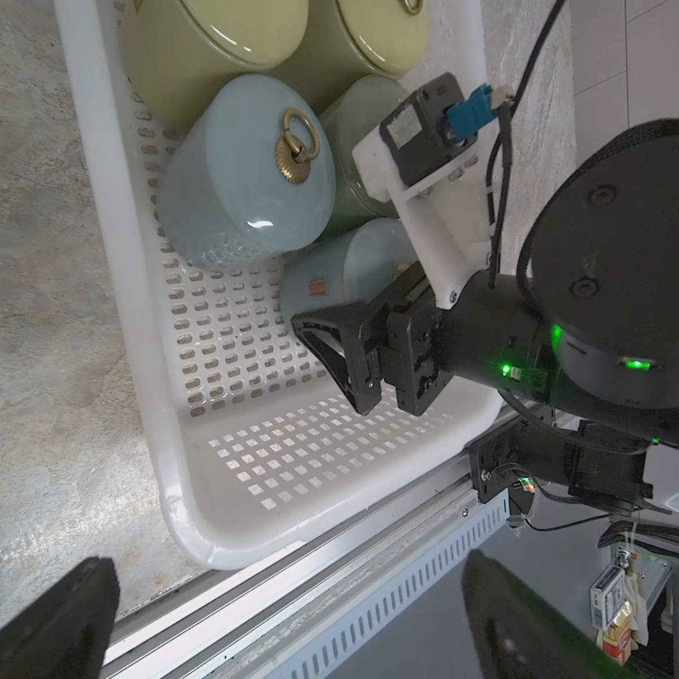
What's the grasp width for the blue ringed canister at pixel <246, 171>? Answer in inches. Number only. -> 3.1
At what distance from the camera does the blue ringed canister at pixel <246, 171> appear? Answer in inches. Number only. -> 7.0
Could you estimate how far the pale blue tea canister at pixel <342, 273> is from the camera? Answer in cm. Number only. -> 23.6
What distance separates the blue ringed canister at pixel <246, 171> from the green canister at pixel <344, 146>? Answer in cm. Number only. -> 7.6
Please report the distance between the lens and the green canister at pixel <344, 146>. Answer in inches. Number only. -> 8.8
